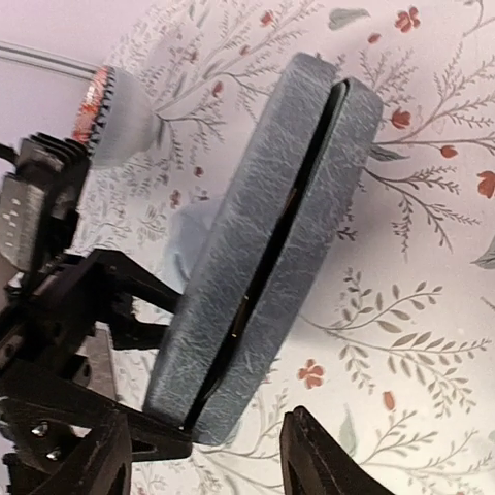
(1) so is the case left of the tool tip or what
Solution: no
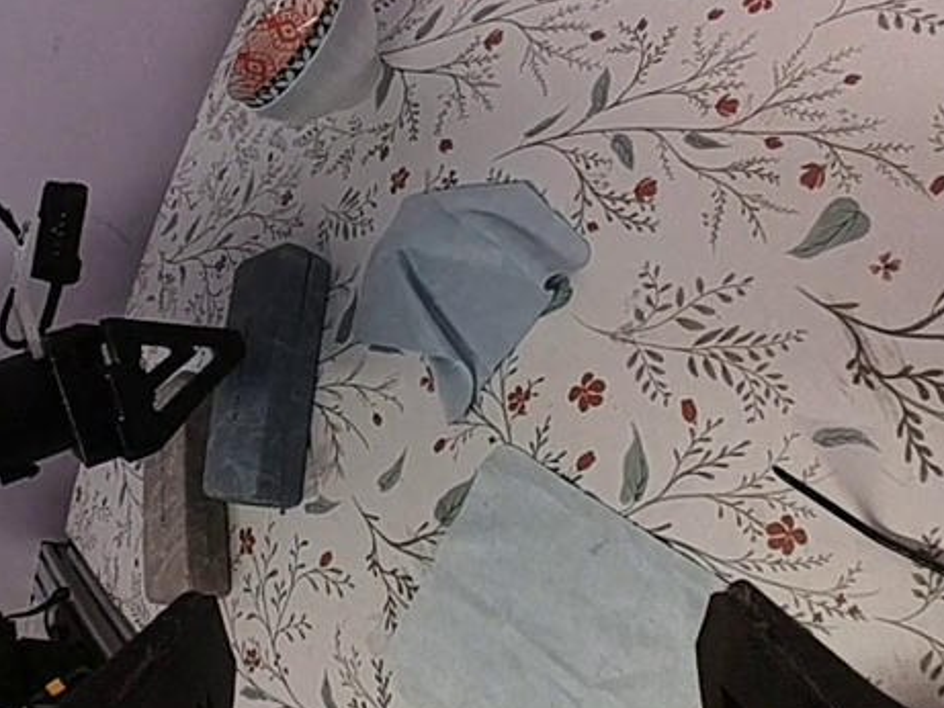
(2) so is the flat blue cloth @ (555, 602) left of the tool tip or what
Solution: no
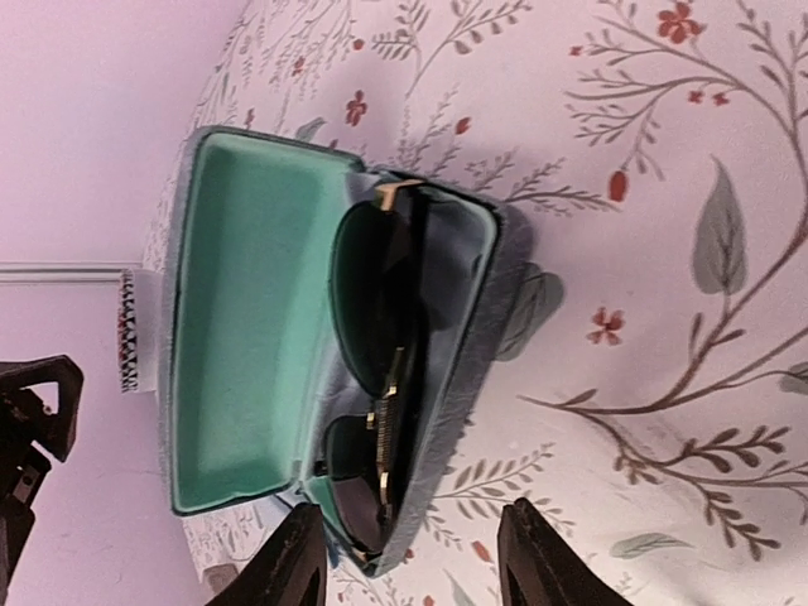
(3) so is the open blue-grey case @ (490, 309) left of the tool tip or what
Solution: no
